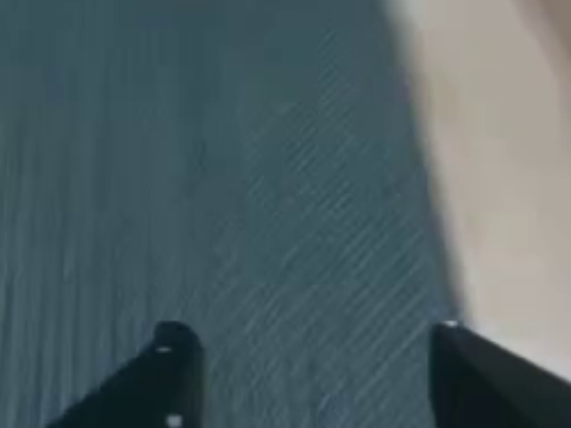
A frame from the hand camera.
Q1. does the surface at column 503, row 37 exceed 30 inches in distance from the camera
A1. no

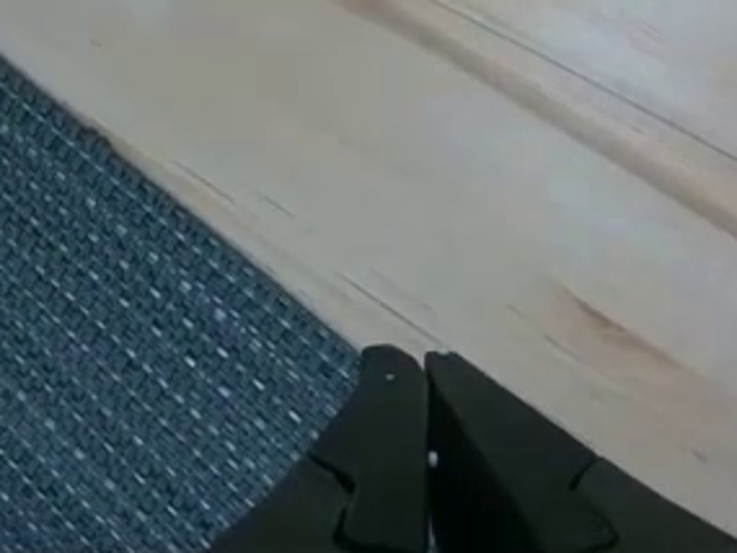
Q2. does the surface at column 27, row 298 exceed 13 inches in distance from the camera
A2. no

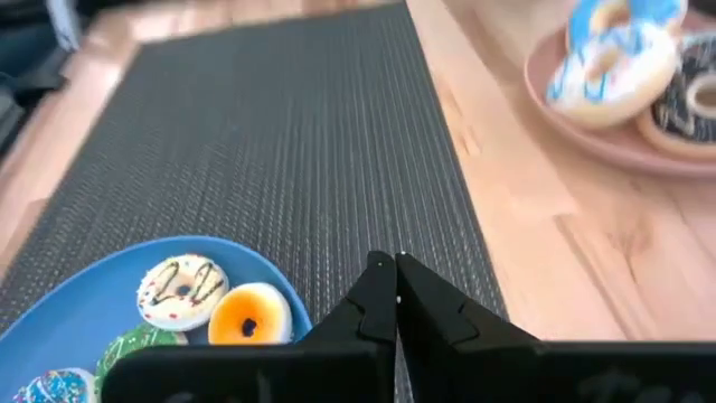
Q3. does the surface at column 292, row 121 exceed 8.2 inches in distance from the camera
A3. yes

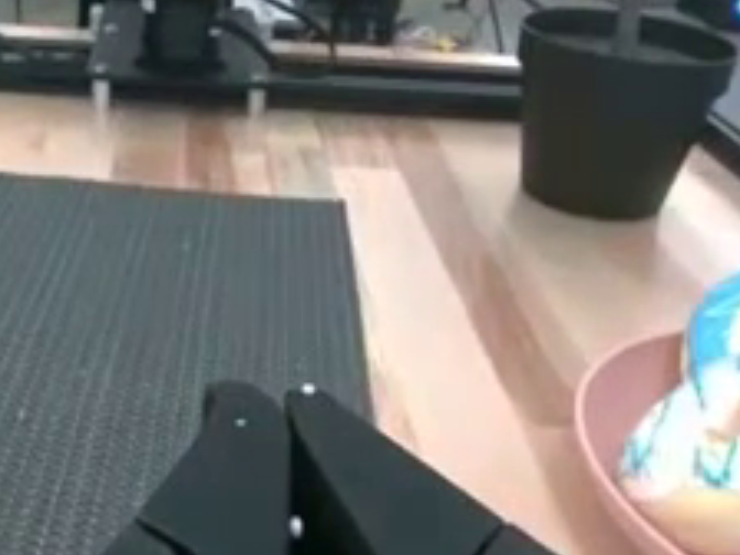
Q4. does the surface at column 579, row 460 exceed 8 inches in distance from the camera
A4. yes

